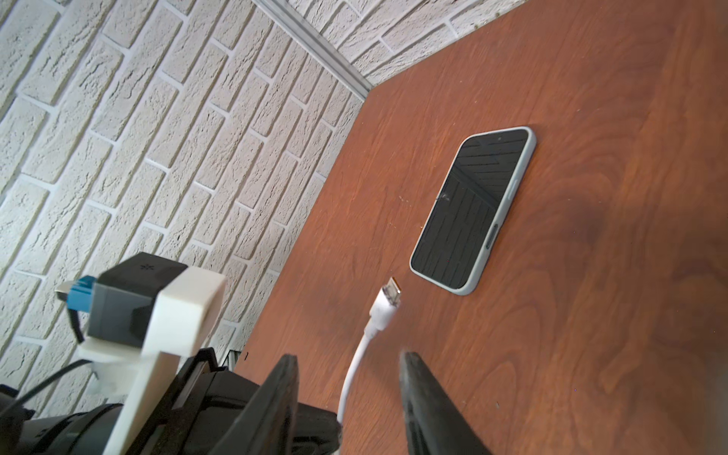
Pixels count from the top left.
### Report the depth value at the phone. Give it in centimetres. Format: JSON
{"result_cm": 24.1}

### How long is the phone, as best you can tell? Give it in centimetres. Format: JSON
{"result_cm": 15.4}

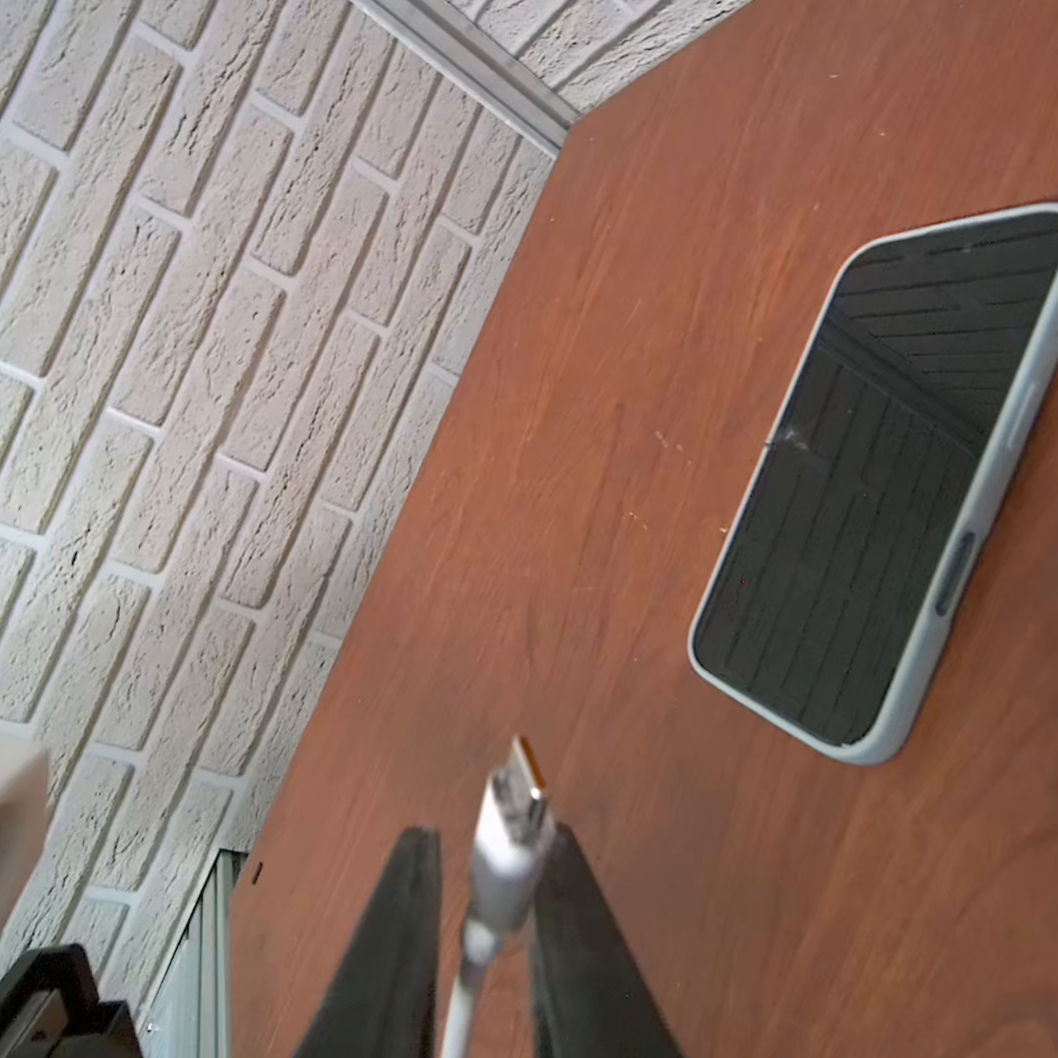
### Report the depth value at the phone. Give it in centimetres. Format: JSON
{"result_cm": 19.3}

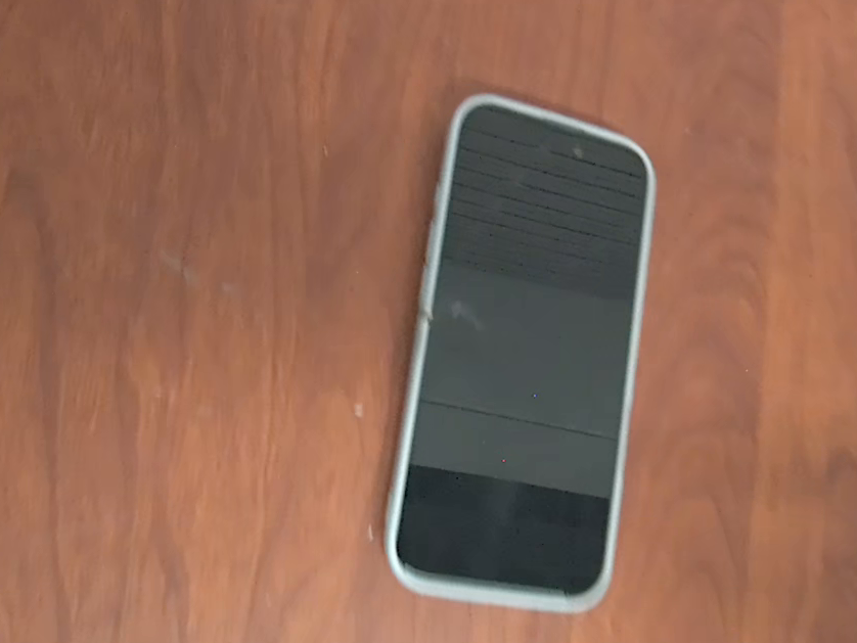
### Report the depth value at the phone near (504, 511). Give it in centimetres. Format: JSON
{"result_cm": 21.3}

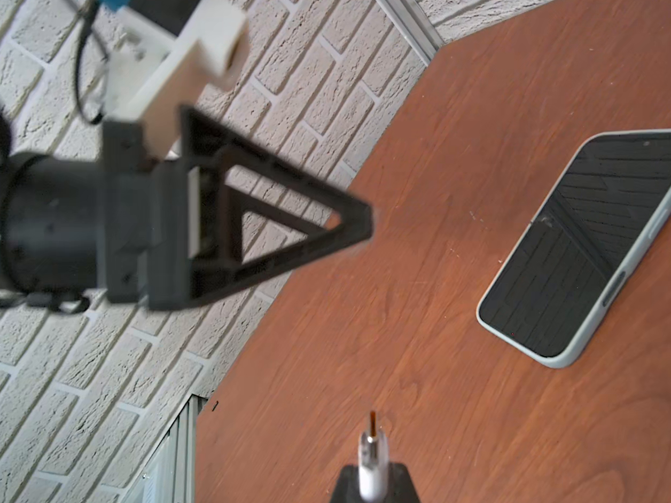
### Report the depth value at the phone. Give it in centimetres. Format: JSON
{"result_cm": 22.3}

